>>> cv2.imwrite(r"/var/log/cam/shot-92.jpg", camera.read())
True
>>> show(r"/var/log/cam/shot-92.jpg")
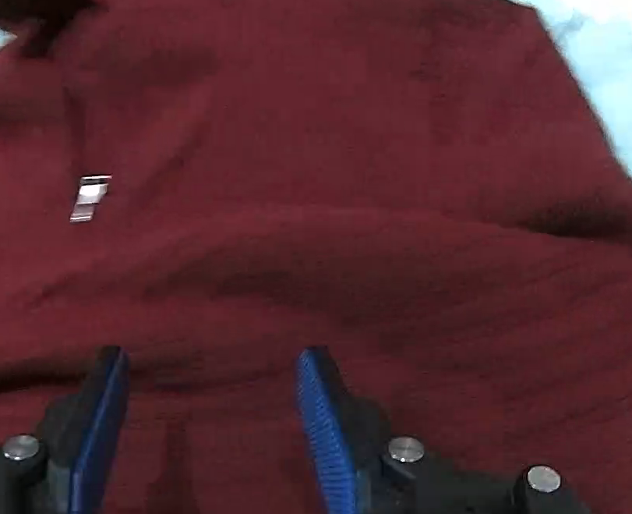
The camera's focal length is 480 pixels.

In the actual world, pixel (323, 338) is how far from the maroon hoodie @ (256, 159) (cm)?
7.5 centimetres

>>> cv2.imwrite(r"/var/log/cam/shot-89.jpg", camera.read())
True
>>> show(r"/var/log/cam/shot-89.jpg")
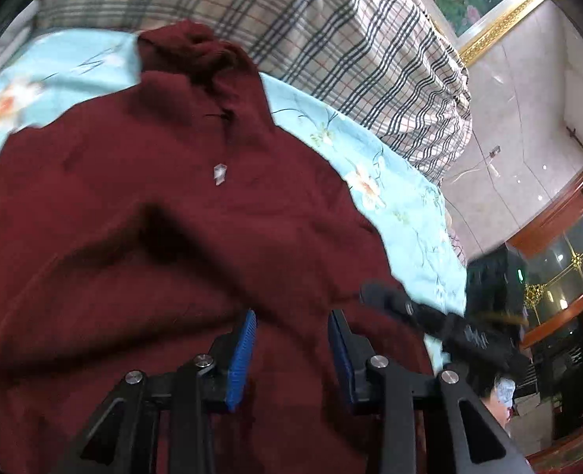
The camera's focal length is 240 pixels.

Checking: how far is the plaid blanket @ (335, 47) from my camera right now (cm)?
34.5 centimetres

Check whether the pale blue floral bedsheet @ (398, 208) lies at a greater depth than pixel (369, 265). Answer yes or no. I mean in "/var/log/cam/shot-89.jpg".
yes

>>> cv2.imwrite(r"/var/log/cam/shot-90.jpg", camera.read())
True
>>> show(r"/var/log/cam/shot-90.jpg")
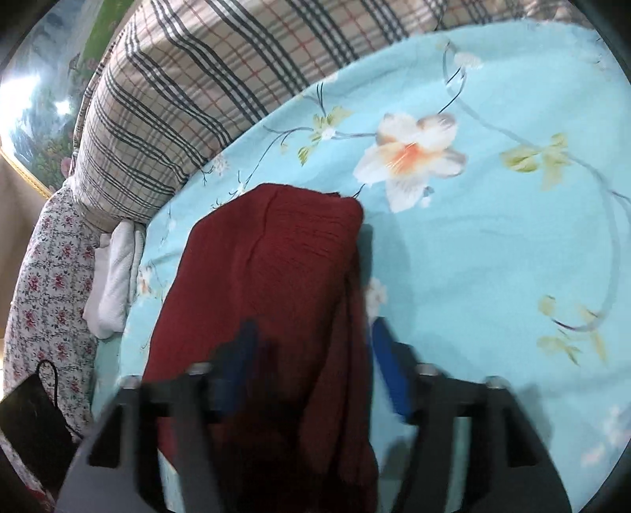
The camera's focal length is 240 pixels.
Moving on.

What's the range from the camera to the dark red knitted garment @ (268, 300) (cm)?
14.5 centimetres

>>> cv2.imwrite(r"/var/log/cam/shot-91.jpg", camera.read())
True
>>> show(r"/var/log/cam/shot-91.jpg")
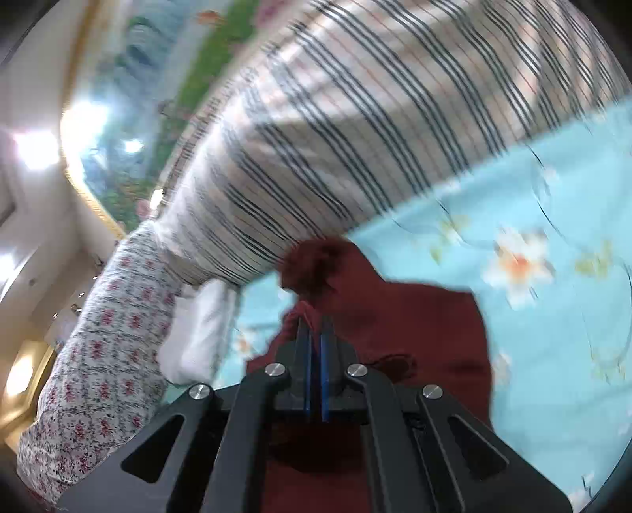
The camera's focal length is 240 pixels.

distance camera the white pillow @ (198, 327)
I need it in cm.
64.4 centimetres

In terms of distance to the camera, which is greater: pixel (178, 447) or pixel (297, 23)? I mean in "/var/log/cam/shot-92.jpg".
pixel (297, 23)

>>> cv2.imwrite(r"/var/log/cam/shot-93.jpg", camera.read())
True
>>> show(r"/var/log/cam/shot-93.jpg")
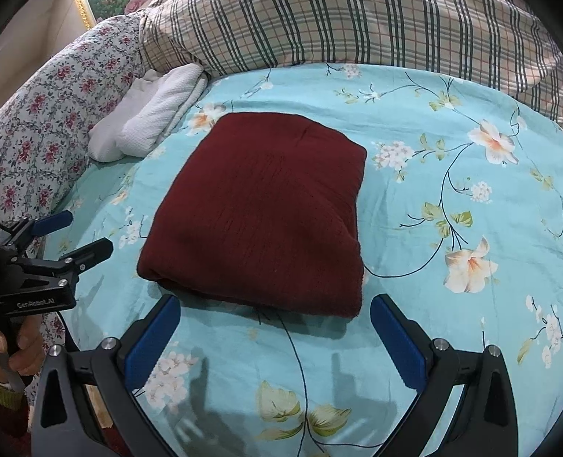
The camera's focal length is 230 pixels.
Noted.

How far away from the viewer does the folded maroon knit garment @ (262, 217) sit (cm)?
18.9 centimetres

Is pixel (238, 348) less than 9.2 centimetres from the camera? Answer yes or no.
no

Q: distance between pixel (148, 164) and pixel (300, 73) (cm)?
38.3 centimetres

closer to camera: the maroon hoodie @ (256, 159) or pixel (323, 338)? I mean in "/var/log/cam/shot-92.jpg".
pixel (323, 338)

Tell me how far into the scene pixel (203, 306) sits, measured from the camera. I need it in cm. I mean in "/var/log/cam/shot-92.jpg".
15.3 centimetres

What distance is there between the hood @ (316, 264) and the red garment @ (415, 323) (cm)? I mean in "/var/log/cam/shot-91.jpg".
22.7 centimetres

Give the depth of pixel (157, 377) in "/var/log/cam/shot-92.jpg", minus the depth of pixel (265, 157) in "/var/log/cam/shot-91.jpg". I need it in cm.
-27.3 centimetres

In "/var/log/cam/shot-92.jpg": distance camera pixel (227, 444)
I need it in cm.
13.9 centimetres

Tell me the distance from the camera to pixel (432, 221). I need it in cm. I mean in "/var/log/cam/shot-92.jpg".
14.4 centimetres

